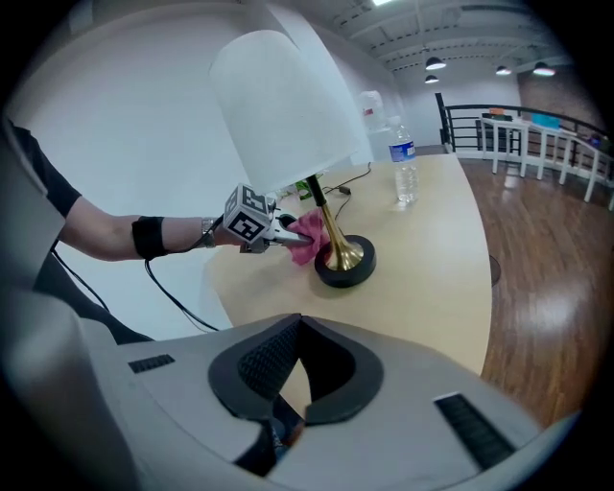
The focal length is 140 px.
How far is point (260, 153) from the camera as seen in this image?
0.418 feet

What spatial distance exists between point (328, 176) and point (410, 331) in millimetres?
884

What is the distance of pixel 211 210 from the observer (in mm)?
721

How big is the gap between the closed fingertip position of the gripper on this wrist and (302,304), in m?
0.173

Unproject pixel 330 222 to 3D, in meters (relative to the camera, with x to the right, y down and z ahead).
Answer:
(0.045, -0.034, 0.235)

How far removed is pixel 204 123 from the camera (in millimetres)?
583

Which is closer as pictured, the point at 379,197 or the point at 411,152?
the point at 411,152

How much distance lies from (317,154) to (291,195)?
0.352m

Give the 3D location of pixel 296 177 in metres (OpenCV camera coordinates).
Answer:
(-0.006, -0.063, 0.132)

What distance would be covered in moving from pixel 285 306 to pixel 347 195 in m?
0.469

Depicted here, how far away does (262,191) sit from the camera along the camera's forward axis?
0.157 meters

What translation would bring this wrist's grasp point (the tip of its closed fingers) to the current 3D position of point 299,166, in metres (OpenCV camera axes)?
(0.004, -0.125, 0.019)

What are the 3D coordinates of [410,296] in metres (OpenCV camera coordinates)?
(0.165, 0.083, 0.185)

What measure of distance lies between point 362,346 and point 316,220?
0.263 meters

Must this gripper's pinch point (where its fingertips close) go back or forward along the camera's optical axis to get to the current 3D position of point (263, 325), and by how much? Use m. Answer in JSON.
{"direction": "back", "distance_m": 0.023}

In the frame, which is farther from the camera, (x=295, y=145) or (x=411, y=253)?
(x=411, y=253)

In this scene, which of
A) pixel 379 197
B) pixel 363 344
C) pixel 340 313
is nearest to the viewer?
pixel 363 344

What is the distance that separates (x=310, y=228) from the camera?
1.013 feet

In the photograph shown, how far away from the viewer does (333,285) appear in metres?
0.262

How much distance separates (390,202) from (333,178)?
0.483 m

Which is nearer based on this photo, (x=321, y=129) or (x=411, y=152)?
(x=321, y=129)

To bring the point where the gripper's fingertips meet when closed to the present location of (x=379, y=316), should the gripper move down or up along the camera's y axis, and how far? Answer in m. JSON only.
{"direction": "down", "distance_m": 0.058}

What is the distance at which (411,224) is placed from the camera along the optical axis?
0.288 metres

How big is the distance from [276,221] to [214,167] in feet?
2.295

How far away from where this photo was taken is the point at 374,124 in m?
1.297

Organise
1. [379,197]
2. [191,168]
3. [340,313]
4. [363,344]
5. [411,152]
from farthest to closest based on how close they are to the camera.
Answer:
[191,168] > [379,197] > [411,152] > [340,313] > [363,344]

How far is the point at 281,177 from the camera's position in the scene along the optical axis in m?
0.135
